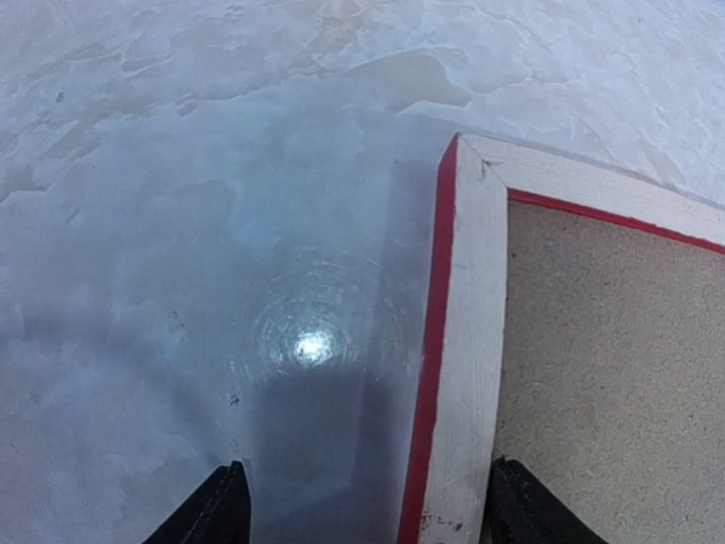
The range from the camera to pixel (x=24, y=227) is 0.114 m.
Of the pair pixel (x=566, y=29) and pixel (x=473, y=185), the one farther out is pixel (x=566, y=29).
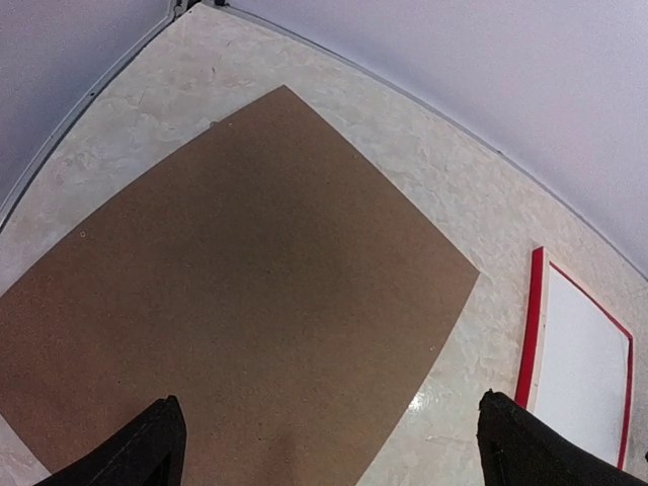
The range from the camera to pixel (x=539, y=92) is 0.402 m.
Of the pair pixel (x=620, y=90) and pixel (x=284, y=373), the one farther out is pixel (x=620, y=90).
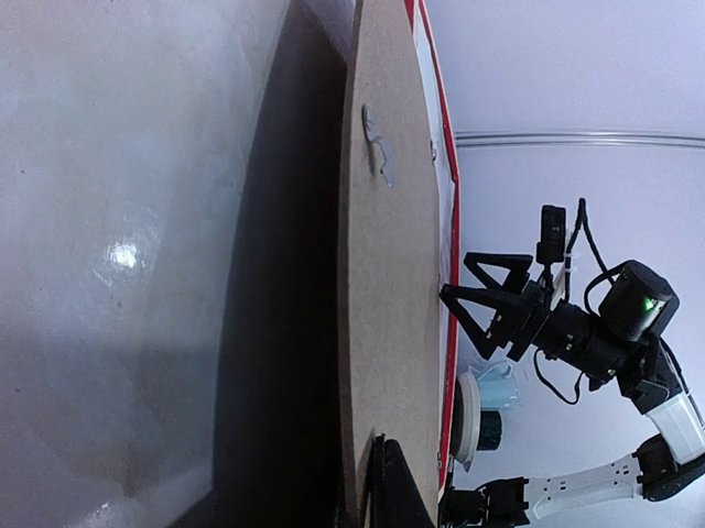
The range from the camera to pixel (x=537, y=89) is 0.682 m.
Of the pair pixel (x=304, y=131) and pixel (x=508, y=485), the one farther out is pixel (x=508, y=485).
